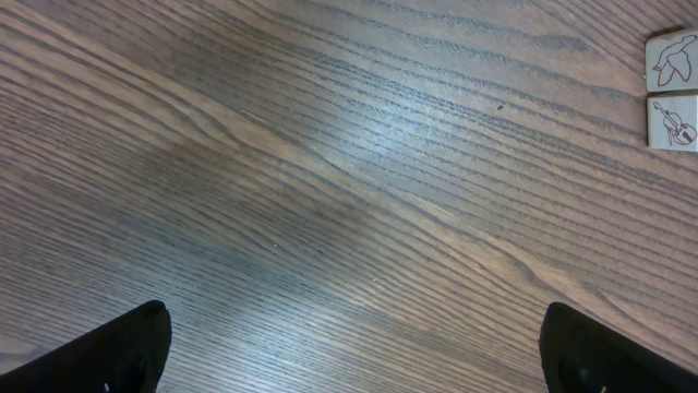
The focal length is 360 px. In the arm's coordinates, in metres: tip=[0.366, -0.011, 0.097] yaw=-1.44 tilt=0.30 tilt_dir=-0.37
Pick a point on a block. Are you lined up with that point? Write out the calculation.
Block: at (672, 48)
Going straight down, the gripper lands at: (321, 221)
Error right in the image ≈ 0.185 m
Error up in the image ≈ 0.094 m
Image right, in the arm's axes = (cos(yaw), sin(yaw)) = (cos(-1.44), sin(-1.44)) = (0.130, -0.991)
Image up, in the arm's axes = (-sin(yaw), cos(yaw)) = (0.991, 0.130)
Move = error right * image right + error up * image up = 0.185 * (0.130, -0.991) + 0.094 * (0.991, 0.130) = (0.117, -0.171) m
Goal = tip + move = (0.366, -0.011) + (0.117, -0.171) = (0.483, -0.182) m
Length of the move = sqrt(0.117^2 + (-0.171)^2) = 0.207 m
Lined up (within 0.02 m)? 0.207 >= 0.02, so no
